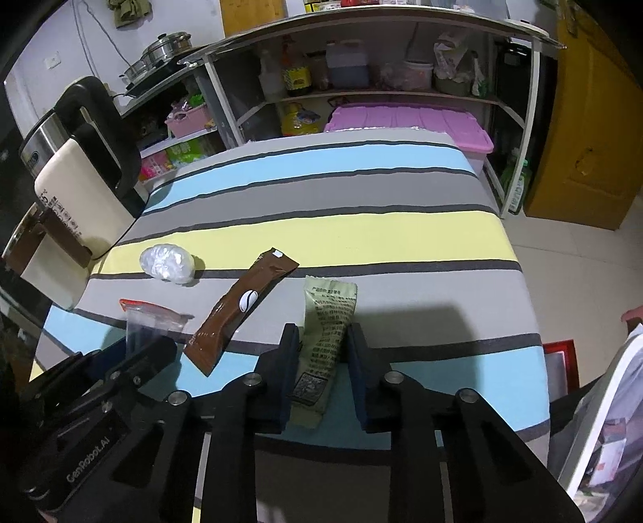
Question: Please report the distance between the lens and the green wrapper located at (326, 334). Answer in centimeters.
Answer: 12 cm.

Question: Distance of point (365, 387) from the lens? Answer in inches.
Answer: 3 in.

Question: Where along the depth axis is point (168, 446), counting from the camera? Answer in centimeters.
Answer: 4 cm.

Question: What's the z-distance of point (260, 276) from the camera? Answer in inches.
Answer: 6 in.

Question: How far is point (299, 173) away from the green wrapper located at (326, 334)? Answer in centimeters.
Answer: 16 cm.

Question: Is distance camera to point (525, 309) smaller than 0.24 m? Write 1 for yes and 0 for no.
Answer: 1

